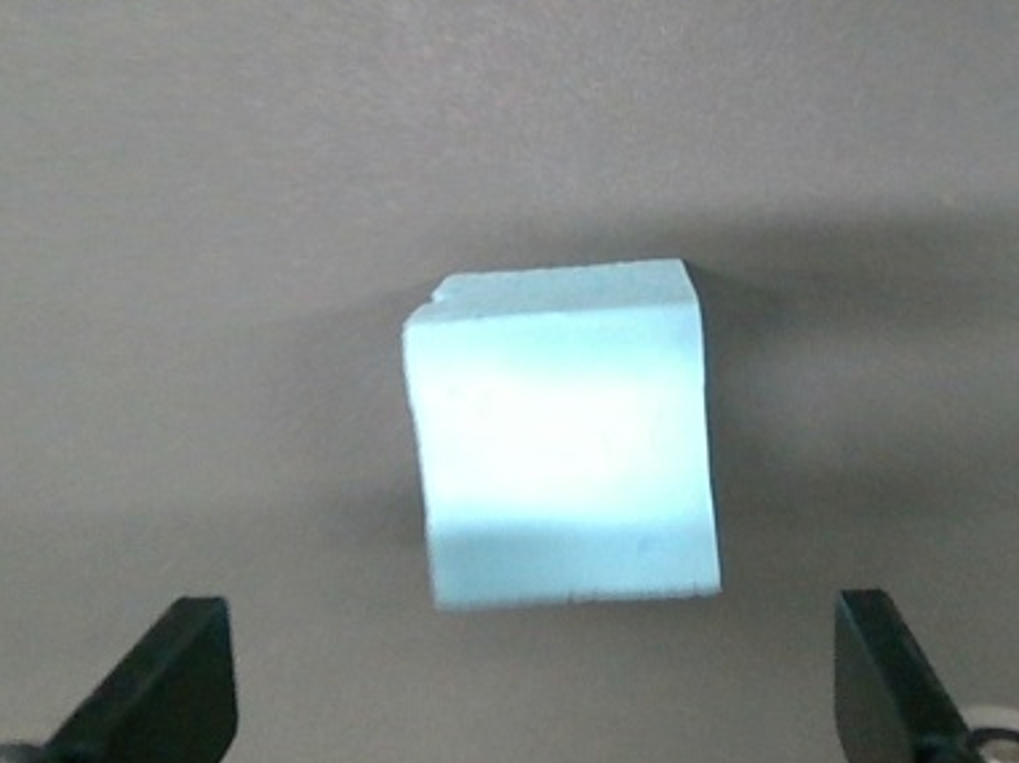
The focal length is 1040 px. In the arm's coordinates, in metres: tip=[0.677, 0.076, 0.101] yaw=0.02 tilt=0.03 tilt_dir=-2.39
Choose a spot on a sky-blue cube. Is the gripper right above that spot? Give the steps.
Sky-blue cube: at (561, 436)
Going straight down, the gripper lands at: (556, 562)
Offset right in the picture ≈ 0.002 m
Offset up in the picture ≈ 0.026 m
Picture right, in the arm's axes = (cos(yaw), sin(yaw)) = (cos(0.02), sin(0.02)) = (1.000, 0.020)
Picture up, in the arm's axes = (-sin(yaw), cos(yaw)) = (-0.020, 1.000)
Move = offset right × picture right + offset up × picture up = 0.002 × (1.000, 0.020) + 0.026 × (-0.020, 1.000) = (0.001, 0.026) m
New position = tip + move = (0.677, 0.076) + (0.001, 0.026) = (0.678, 0.102) m
Length of the move = √(0.001² + 0.026²) = 0.026 m
Lined up (within 0.02 m)? 0.026 ≥ 0.02, so no
